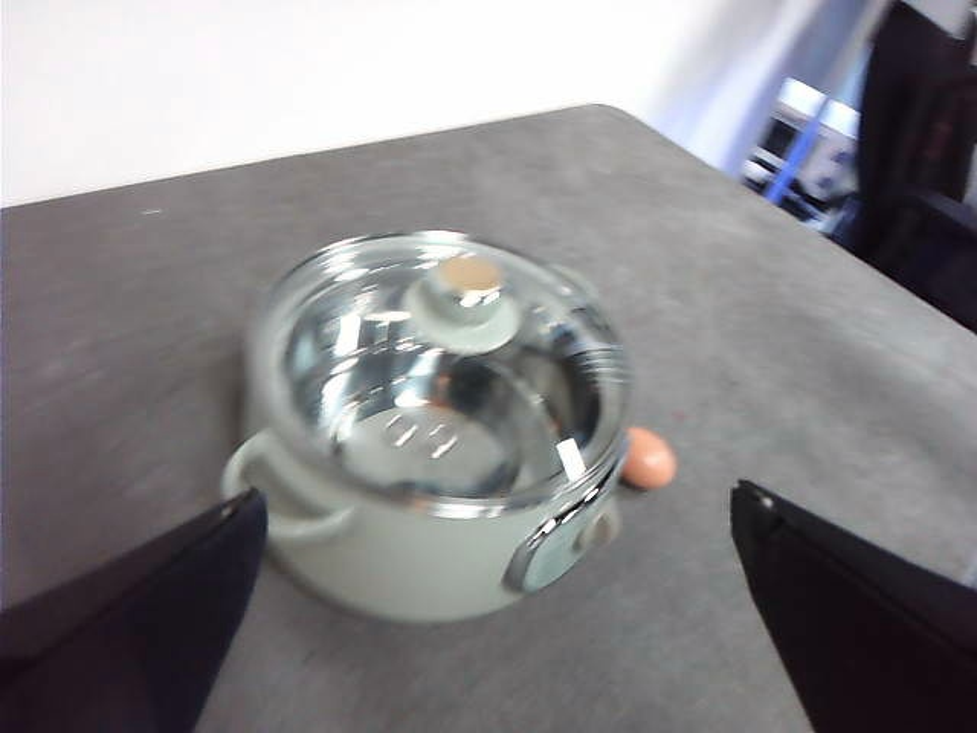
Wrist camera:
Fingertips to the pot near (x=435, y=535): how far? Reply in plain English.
roughly 23.3 cm
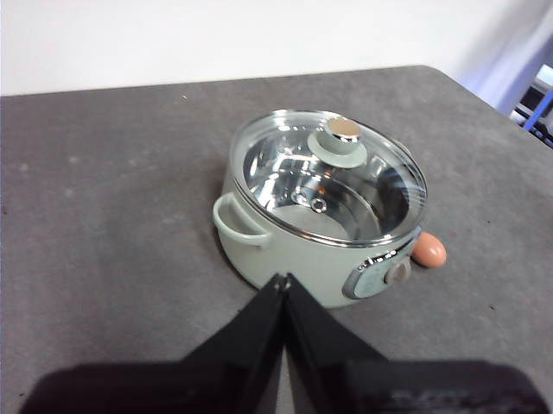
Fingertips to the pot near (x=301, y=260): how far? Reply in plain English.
roughly 26.3 cm
